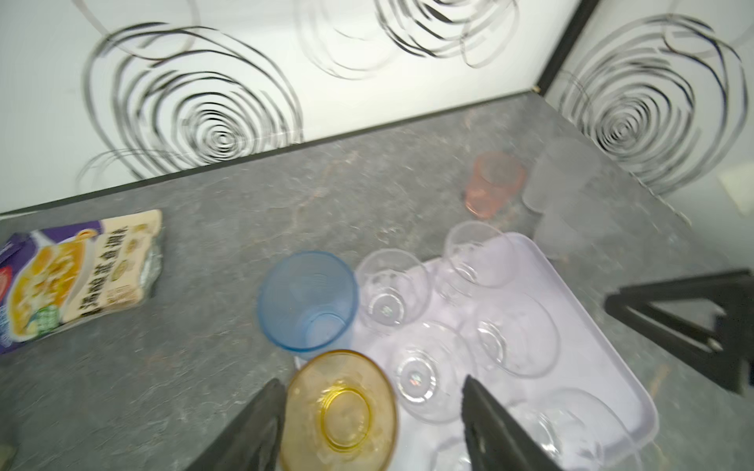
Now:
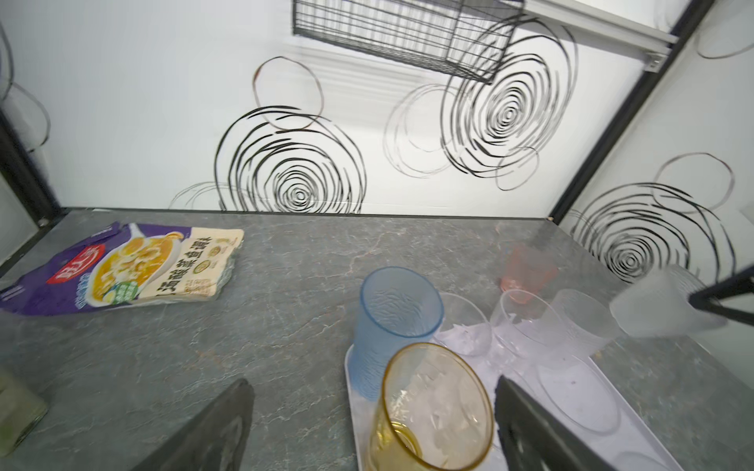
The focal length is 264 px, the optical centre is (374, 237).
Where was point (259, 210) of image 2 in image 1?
[182, 169]
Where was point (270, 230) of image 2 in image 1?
[197, 196]
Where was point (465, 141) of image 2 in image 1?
[413, 10]
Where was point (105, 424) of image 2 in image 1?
[73, 447]
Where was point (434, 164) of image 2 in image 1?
[378, 55]
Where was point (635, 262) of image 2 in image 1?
[629, 131]
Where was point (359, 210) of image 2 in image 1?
[302, 137]
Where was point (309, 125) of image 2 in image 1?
[190, 44]
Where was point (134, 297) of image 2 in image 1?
[58, 323]
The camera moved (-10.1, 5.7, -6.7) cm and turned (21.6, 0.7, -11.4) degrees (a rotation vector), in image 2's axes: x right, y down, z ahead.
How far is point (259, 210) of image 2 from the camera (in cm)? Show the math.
Match in image 1: (182, 169)
Lens distortion: small
With the camera's turn undone = (182, 169) rotated by (-21.6, -0.7, 11.4) degrees = (194, 234)
Shift in x = 194 - 259 = -65 px
Pixels from centre = 194 - 374 = -180 px
Depth = (focal length * move right - pixels from centre * move ahead) / shift = (264 * (-10.1) - (-180) * (-6.7)) / (-65) = (-2666.4 - 1206) / (-65) = -3872.4 / (-65) = 59.6 cm
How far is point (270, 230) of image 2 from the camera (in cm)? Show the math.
Match in image 1: (197, 196)
Lens distortion: small
With the camera's turn undone = (197, 196) rotated by (-21.6, -0.7, 11.4) degrees = (196, 261)
Shift in x = 196 - 270 = -74 px
Pixels from centre = 196 - 374 = -178 px
Depth = (focal length * move right - pixels from centre * move ahead) / shift = (264 * (-10.1) - (-178) * (-6.7)) / (-74) = (-2666.4 - 1192.6) / (-74) = -3859 / (-74) = 52.1 cm
